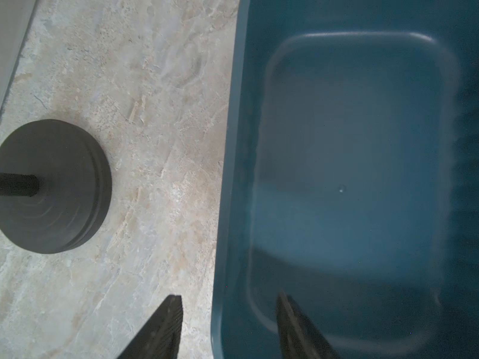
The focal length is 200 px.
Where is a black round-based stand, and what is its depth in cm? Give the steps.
Location: (47, 183)
Opposite edges: (6, 138), (72, 248)
Size in pixels = √((72 - 6)² + (248 - 138)²) = 128 px
True size ≈ 10.5 cm
Distance from the camera = focal length · true size / size in pixels = 200 · 10.5 / 128 = 16.4 cm
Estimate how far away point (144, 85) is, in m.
0.176
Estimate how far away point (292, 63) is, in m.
0.159
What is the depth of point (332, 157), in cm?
15.5
